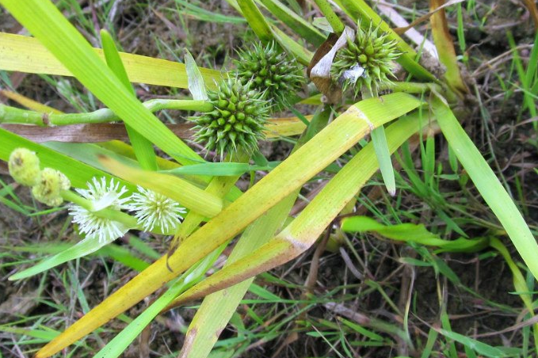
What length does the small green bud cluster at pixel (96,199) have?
4.2 centimeters.
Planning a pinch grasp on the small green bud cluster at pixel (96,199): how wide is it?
1.4 centimeters.
